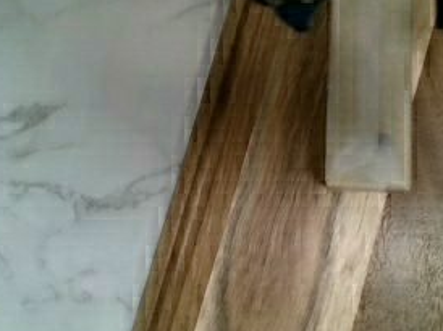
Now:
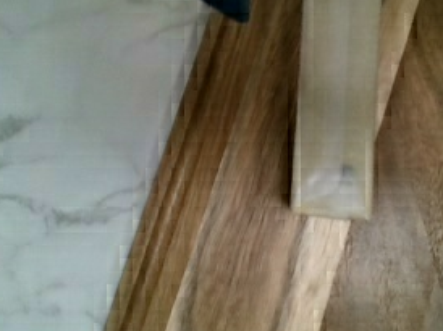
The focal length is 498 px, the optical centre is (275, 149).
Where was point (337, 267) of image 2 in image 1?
[374, 243]
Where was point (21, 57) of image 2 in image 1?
[46, 44]
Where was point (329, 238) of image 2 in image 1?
[364, 213]
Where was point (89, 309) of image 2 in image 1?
[121, 295]
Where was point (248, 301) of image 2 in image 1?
[282, 281]
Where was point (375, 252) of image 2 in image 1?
[414, 227]
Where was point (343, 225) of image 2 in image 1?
[379, 199]
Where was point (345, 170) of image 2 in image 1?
[381, 139]
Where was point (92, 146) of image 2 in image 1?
[119, 130]
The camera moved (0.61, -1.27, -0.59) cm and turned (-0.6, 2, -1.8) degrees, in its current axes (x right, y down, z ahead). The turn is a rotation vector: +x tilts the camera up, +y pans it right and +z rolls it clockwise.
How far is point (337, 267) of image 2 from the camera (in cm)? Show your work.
In image 1: (374, 243)
Lens distortion: small
Without the rotation = (374, 243) rotated by (0.6, -2, 1.8) degrees = (353, 240)
Shift in y = 240 - 267 = -27 px
Pixels from centre = 240 - 149 = 91 px
Depth = (focal length * move down - pixels from centre * move ahead) / shift = (498 * (-1.27) - 91 * (-0.59)) / (-27) = (-632.46 - (-53.69)) / (-27) = -578.77 / (-27) = 21.4 cm
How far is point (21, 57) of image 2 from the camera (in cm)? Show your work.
In image 1: (46, 44)
Lens distortion: small
Without the rotation = (46, 44) rotated by (0.6, -2, 1.8) degrees = (28, 29)
Shift in y = 29 - 57 = -28 px
Pixels from centre = 29 - 149 = -120 px
Depth = (focal length * move down - pixels from centre * move ahead) / shift = (498 * (-1.27) - (-120) * (-0.59)) / (-28) = (-632.46 - 70.8) / (-28) = -703.26 / (-28) = 25.1 cm
